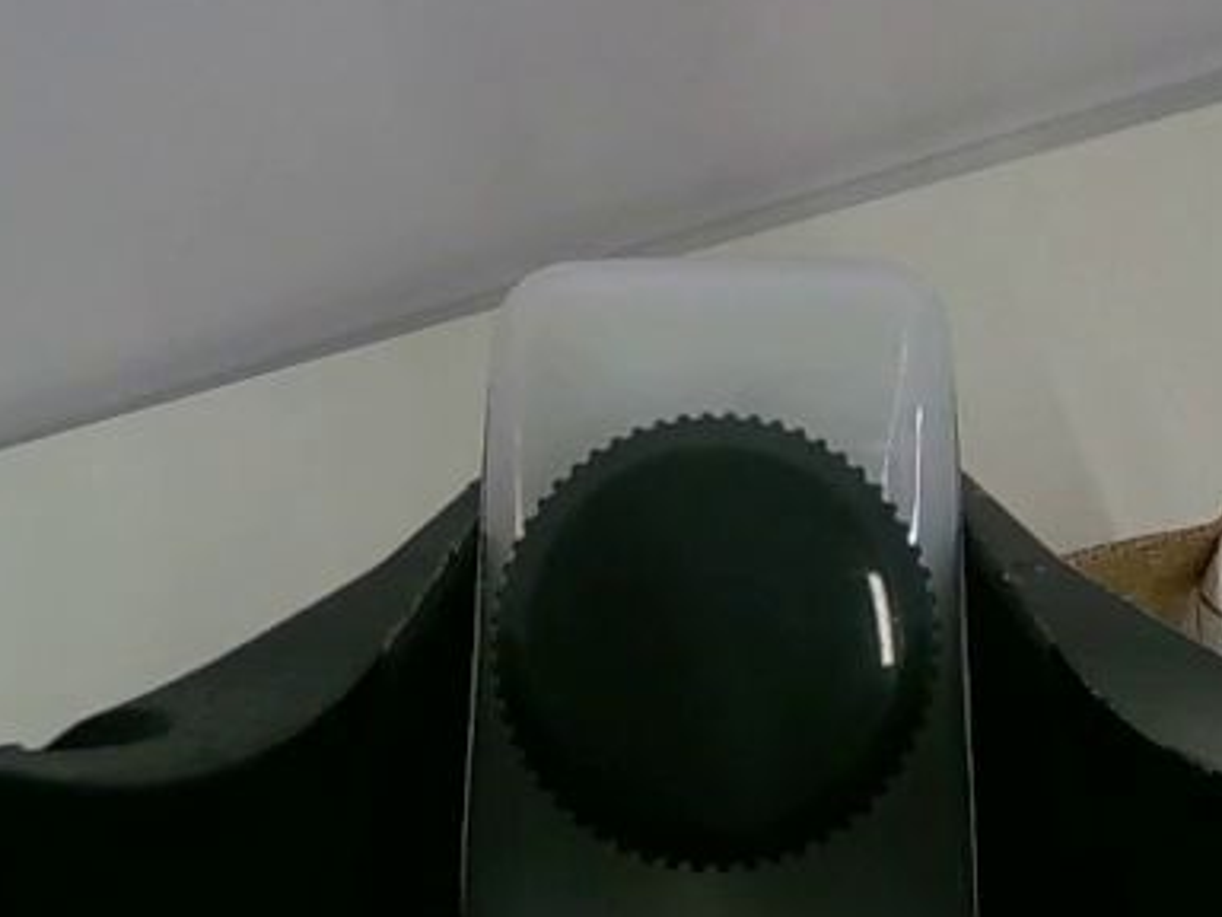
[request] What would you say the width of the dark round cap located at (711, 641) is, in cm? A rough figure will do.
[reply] ~3cm
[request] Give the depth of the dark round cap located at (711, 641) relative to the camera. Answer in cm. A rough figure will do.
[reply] ~10cm
